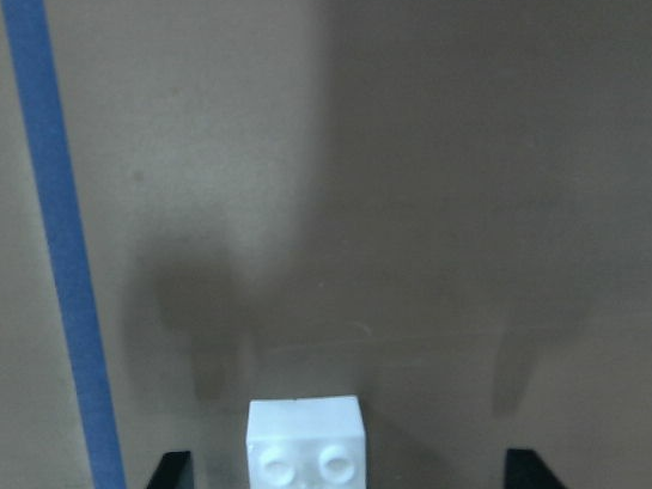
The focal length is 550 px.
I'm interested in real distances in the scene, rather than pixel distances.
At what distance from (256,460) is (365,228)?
71mm

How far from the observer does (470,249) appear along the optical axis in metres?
0.16

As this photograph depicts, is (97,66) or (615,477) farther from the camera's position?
(615,477)

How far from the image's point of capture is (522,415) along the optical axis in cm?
17.4

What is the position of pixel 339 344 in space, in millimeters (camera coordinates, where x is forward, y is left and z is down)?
(164, -4, 30)

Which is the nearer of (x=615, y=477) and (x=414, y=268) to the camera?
(x=414, y=268)

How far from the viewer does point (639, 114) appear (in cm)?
15.0

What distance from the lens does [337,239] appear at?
15.5 cm

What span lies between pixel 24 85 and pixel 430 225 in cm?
11.2

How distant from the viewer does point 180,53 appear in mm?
140

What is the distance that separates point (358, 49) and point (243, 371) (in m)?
0.10

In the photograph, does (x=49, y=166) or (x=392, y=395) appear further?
(x=392, y=395)

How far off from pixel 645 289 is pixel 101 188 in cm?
15.7

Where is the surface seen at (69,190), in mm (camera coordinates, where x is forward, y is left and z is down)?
(147, 69, -14)

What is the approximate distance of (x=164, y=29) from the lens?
13.8cm

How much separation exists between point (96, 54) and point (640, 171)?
0.15m

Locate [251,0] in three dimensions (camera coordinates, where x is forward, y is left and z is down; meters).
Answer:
(0.137, 0.018, -0.060)

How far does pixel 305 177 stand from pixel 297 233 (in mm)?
16

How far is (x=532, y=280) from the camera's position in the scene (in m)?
0.16

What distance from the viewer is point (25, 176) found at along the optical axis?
14.6 centimetres

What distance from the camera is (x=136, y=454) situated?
0.17 meters
